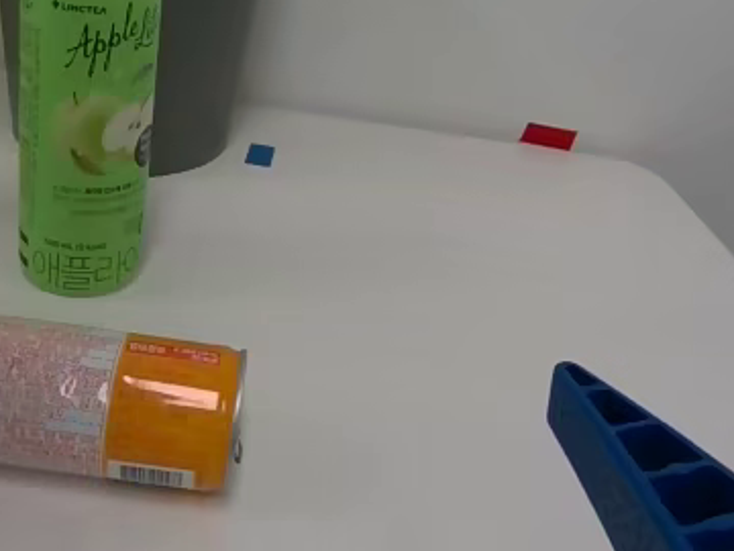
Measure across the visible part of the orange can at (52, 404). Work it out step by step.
Physical size ≈ 5.0 cm
Opposite edges: (44, 468), (64, 324)
Size in pixels = √((64 - 44)² + (468 - 324)²) = 145 px
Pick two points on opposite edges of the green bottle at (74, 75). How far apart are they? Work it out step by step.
Physical size ≈ 5.9 cm
Opposite edges: (21, 75), (154, 77)
Size in pixels = √((154 - 21)² + (77 - 75)²) = 133 px
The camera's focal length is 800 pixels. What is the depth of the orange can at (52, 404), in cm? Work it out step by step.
Distance from the camera = focal length · physical size / size in pixels = 800 · 5.0 / 145 = 27.6 cm
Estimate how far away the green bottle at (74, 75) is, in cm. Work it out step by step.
Distance from the camera = focal length · physical size / size in pixels = 800 · 5.9 / 133 = 35.5 cm
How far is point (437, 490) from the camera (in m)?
0.316
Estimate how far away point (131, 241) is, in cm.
40.4
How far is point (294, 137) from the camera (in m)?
0.628
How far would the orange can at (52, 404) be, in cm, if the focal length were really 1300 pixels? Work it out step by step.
Distance from the camera = focal length · physical size / size in pixels = 1300 · 5.0 / 145 = 44.8 cm
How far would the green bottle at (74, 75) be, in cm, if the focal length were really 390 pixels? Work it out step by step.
Distance from the camera = focal length · physical size / size in pixels = 390 · 5.9 / 133 = 17.3 cm
